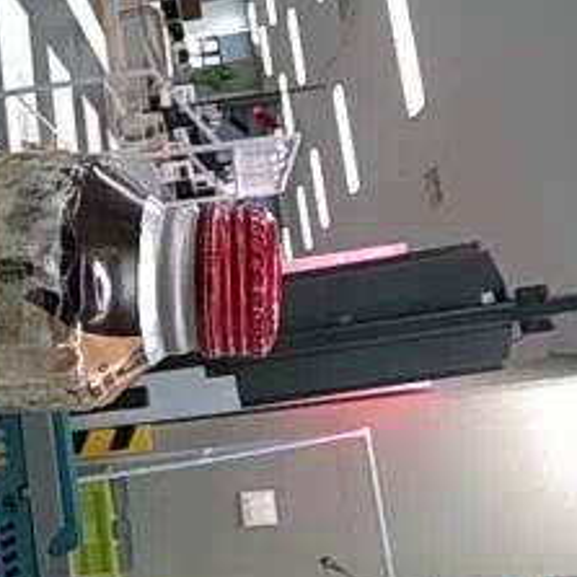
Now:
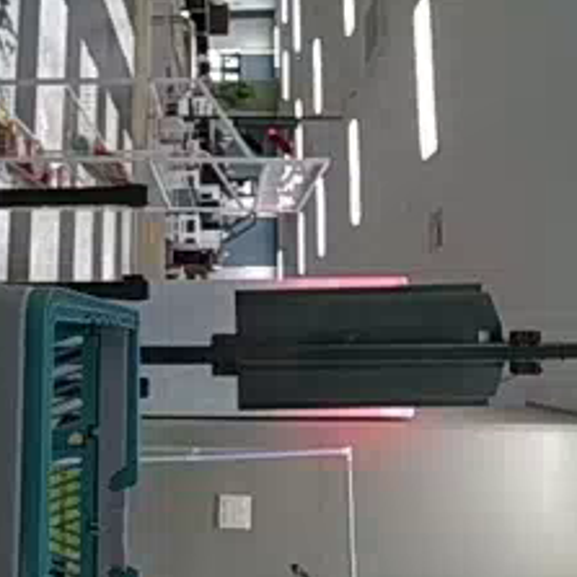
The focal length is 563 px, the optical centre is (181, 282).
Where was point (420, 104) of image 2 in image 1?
[402, 60]
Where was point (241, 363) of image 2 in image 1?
[237, 361]
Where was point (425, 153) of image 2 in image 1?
[412, 111]
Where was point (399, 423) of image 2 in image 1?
[415, 393]
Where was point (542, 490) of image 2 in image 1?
[575, 445]
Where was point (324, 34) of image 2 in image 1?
[297, 3]
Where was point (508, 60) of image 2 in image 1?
[485, 1]
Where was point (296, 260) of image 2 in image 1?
[301, 235]
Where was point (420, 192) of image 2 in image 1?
[413, 151]
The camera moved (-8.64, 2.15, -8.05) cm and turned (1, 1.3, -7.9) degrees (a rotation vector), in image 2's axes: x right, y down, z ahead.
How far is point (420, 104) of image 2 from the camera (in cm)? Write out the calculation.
Match in image 1: (402, 60)
Lens distortion: small
Without the rotation = (402, 60) rotated by (-1, -1.3, 7.9) degrees = (413, 104)
Parallax in x = 413 - 420 = -7 px, too small to triangulate
Depth ~ 448.5 cm
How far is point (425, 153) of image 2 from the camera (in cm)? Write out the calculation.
Match in image 1: (412, 111)
Lens distortion: small
Without the rotation = (412, 111) rotated by (-1, -1.3, 7.9) degrees = (416, 155)
Parallax in x = 416 - 425 = -9 px, too small to triangulate
Depth ~ 429.0 cm
